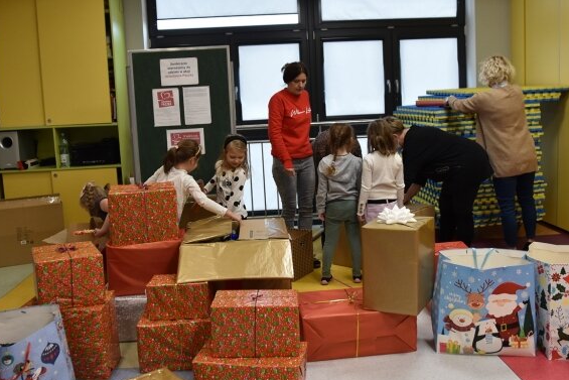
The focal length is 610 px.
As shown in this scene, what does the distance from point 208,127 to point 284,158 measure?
3.06 feet

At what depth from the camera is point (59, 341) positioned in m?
2.42

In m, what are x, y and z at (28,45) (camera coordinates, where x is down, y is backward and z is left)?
(-1.26, -5.38, 2.24)

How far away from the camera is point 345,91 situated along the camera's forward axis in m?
6.15

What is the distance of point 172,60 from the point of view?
4.98 meters

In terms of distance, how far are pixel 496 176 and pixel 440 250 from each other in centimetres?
141

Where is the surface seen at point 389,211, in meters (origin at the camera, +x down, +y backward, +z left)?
(0.10, -3.05, -0.52)

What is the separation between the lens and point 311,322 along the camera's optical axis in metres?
2.94

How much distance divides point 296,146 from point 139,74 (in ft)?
4.93

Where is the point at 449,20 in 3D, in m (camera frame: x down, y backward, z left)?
(-1.68, -6.08, -1.64)

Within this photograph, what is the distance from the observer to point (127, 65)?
5438mm

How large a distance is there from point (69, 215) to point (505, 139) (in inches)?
148

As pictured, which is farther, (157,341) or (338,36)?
(338,36)

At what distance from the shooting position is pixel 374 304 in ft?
9.83

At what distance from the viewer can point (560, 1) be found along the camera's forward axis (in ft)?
16.6

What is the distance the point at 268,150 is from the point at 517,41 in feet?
8.63

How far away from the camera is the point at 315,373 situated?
2.87 m

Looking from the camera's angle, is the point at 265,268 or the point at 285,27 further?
the point at 285,27

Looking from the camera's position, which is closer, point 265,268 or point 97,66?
point 265,268

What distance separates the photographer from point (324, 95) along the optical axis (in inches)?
241

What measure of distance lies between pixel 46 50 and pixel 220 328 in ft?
12.3
